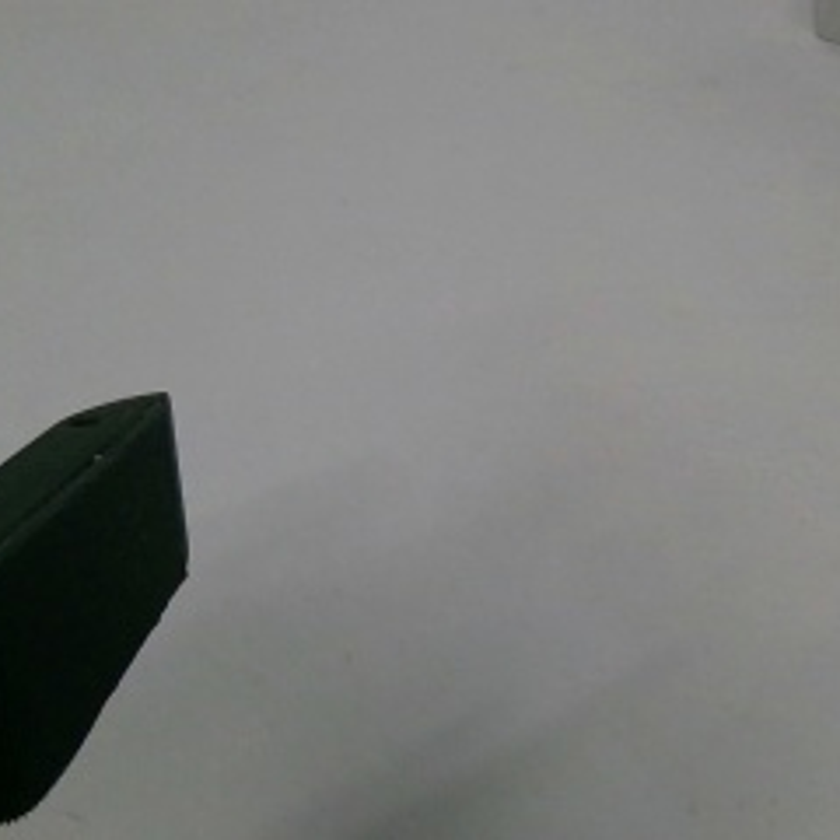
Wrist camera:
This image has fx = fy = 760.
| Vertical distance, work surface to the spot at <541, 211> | 0 centimeters |
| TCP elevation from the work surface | 5 centimeters |
